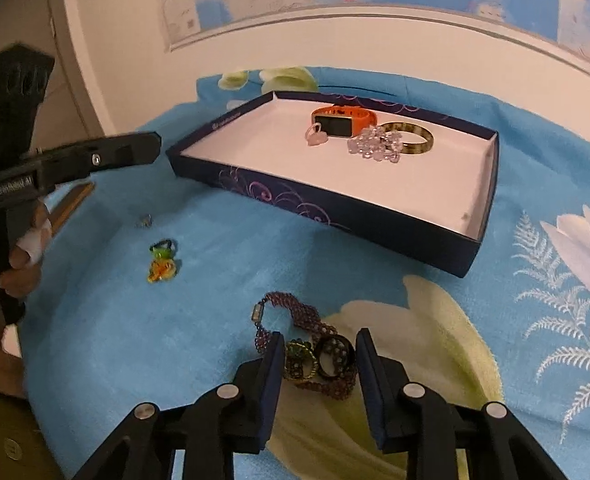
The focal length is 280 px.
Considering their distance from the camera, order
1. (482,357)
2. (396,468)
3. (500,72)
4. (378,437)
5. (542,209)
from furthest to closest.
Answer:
(500,72), (542,209), (482,357), (396,468), (378,437)

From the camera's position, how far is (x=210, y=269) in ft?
0.593

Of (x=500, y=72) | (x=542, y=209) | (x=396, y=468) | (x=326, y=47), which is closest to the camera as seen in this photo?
(x=396, y=468)

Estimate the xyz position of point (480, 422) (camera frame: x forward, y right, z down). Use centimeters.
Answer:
(5.4, 5.3, 5.2)

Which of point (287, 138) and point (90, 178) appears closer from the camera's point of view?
point (287, 138)

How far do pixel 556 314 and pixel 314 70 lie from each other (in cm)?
44.2

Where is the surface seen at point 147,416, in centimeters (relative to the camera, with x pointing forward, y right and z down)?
(6.0, -4.4, 4.9)

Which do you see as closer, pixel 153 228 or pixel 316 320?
pixel 316 320

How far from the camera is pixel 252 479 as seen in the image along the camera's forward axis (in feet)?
0.289

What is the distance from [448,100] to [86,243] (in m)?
0.455

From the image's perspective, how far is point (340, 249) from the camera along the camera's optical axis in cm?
17.4

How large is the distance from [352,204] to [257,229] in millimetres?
73

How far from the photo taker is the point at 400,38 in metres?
0.290

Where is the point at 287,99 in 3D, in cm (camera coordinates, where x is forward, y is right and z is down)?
(35.6, -1.3, -19.6)

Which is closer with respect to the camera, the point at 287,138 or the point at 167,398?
the point at 167,398

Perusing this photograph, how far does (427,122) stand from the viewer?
261 mm

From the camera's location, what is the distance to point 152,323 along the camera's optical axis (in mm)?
157

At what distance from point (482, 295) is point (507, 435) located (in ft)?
0.348

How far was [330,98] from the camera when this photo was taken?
318 millimetres

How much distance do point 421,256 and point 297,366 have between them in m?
0.095

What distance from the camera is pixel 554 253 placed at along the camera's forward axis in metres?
0.140

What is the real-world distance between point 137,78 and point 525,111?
1.016 meters

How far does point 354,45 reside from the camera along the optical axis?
0.336 m
